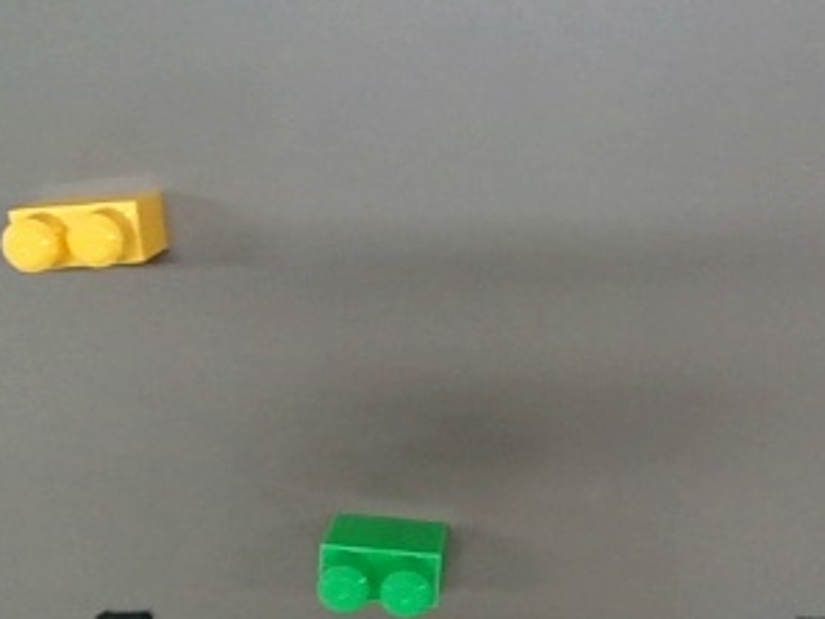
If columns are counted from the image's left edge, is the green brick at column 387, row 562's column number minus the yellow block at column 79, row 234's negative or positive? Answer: Positive.
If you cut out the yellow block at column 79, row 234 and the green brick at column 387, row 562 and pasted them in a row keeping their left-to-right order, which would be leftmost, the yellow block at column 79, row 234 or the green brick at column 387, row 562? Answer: The yellow block.
